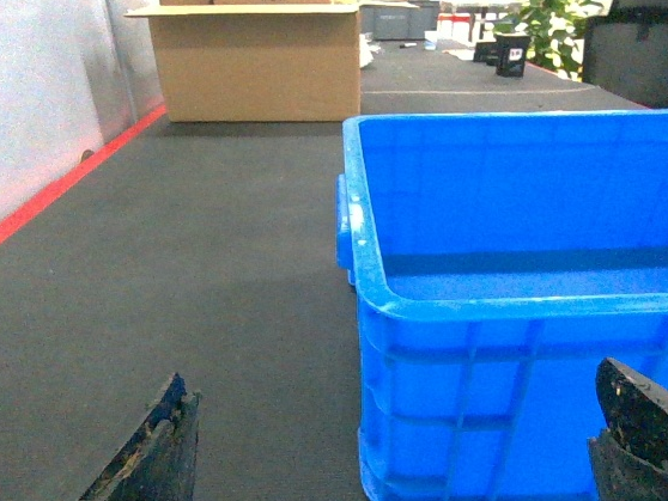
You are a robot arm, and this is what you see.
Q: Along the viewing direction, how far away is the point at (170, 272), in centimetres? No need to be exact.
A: approx. 57 cm
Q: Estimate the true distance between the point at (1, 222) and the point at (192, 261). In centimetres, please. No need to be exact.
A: approx. 34 cm
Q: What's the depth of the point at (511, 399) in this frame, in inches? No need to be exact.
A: approx. 9 in
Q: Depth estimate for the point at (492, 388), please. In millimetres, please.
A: approx. 236 mm
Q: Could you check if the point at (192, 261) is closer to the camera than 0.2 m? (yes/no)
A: no
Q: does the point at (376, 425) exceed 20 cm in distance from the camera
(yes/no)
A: yes
